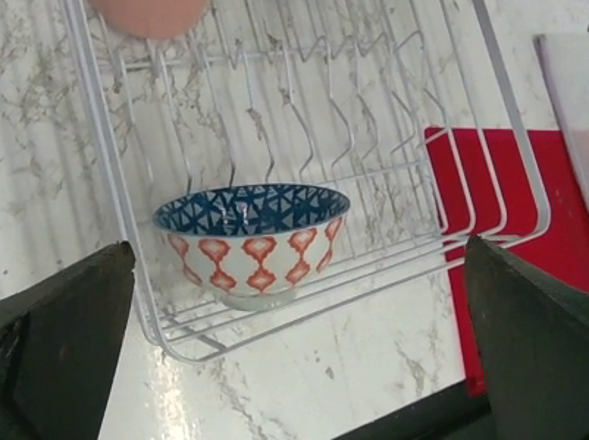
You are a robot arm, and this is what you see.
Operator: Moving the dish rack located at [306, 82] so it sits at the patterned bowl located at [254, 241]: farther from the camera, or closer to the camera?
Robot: Closer.
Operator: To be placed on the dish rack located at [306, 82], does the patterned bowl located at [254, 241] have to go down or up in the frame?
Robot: Up.
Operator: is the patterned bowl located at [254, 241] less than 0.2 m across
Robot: Yes.
